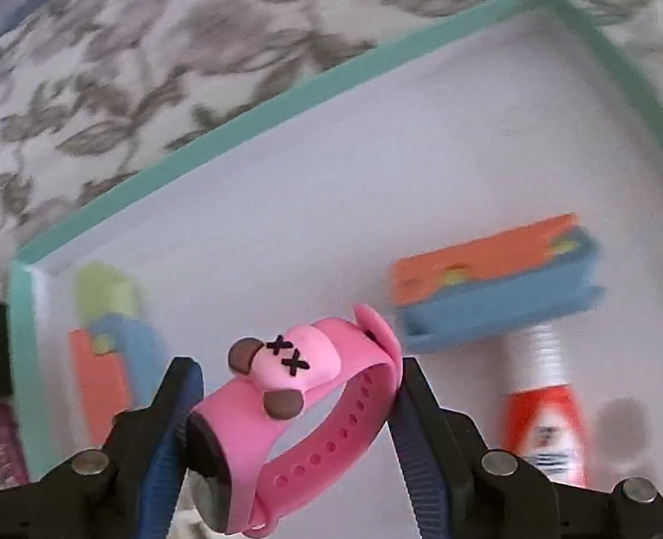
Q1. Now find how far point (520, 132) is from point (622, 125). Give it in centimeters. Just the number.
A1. 4.7

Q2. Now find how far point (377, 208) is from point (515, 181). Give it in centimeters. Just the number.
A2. 5.6

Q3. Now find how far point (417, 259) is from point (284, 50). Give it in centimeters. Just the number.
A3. 14.0

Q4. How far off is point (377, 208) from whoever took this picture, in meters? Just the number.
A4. 0.193

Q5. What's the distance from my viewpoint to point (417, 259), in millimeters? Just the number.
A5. 164

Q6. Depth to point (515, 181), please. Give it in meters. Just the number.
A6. 0.181

